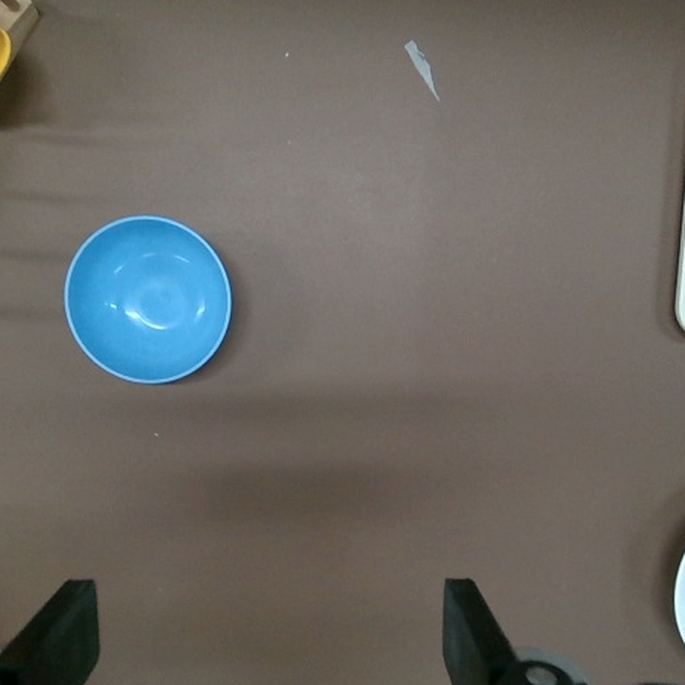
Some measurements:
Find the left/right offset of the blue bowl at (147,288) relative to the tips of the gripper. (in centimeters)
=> 13.1 centimeters left.
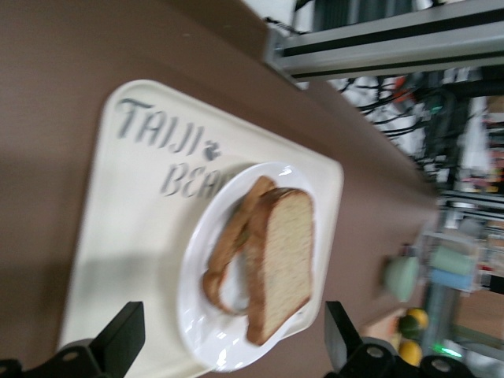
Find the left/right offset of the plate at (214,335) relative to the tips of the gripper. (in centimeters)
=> 3.4 centimeters left.
